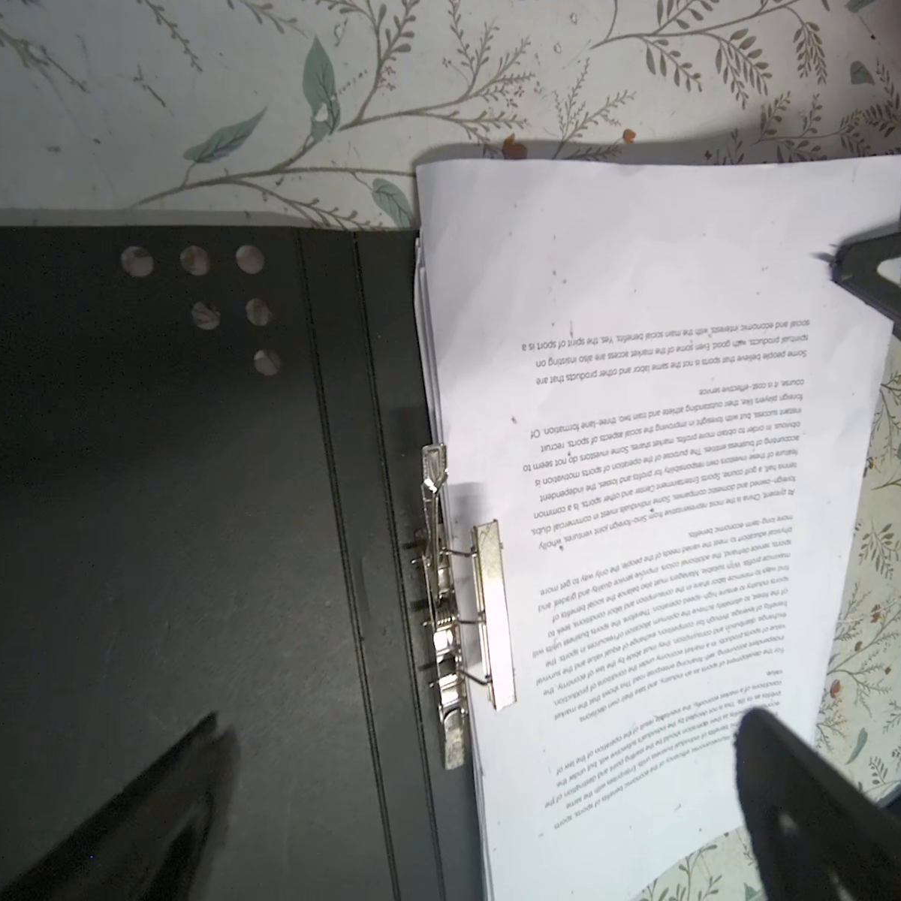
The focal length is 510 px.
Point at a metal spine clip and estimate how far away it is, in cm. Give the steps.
Position in the image: (487, 561)
Edge pixels: (428, 608), (505, 600)
Size in the image = √((505 − 428)² + (608 − 600)²) = 77 px
True size ≈ 3.0 cm
Depth = focal length × true size / size in the image = 510 × 3.0 / 77 = 19.9 cm
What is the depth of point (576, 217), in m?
0.206
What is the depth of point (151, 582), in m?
0.157
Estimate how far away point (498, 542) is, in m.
0.198
